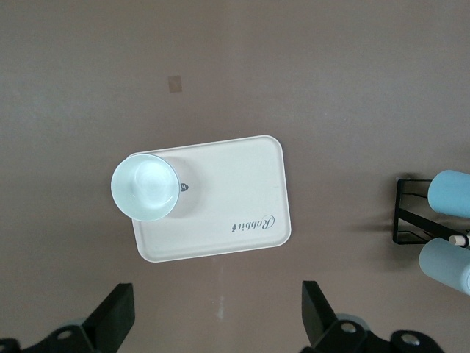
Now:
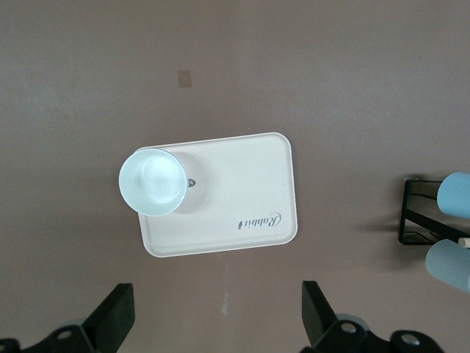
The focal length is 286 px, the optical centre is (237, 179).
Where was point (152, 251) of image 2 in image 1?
[146, 257]
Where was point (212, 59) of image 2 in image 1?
[202, 64]
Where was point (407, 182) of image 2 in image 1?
[399, 181]
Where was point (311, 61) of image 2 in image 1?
[299, 64]
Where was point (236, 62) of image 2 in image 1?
[226, 67]
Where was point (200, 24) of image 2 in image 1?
[189, 30]
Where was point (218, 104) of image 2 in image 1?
[209, 108]
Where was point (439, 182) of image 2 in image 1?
[430, 181]
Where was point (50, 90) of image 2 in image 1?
[41, 98]
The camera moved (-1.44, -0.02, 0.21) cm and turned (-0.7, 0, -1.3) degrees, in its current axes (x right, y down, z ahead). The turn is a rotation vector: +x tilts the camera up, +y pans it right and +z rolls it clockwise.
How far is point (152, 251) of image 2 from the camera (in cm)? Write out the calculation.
Same point in image 1: (146, 257)
Lens distortion: small
Corrected for the turn = (146, 257) rotated by (0.7, 0, 1.3) degrees = (145, 251)
Disparity in x = 145 - 152 = -7 px, too small to triangulate
Depth ≈ 57.2 cm
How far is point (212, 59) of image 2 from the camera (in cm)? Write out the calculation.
Same point in image 1: (202, 64)
Lens distortion: small
Corrected for the turn = (202, 64) rotated by (0.7, 0, 1.3) degrees = (204, 59)
Disparity in x = 204 - 212 = -8 px, too small to triangulate
Depth ≈ 52.2 cm
